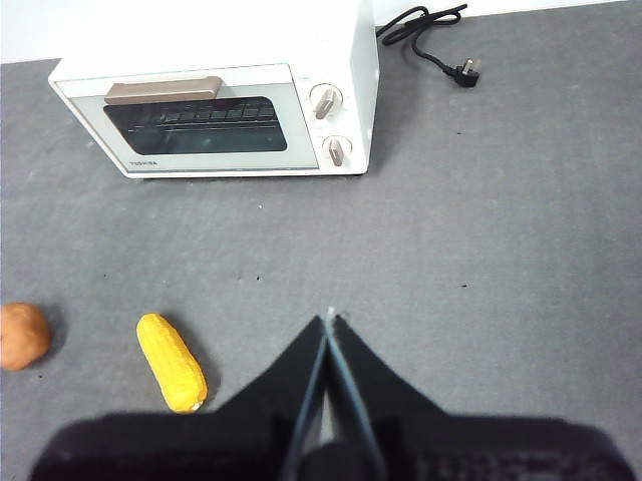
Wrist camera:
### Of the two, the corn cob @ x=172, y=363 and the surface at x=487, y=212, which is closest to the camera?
the corn cob @ x=172, y=363

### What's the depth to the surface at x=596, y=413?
about 418 mm

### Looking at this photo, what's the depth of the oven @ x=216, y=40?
about 506 mm

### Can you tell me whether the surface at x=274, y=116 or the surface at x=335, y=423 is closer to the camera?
the surface at x=335, y=423

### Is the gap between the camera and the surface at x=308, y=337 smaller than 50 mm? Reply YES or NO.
NO

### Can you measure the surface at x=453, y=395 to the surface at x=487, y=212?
about 230 mm

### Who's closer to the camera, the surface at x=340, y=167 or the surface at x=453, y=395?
the surface at x=453, y=395

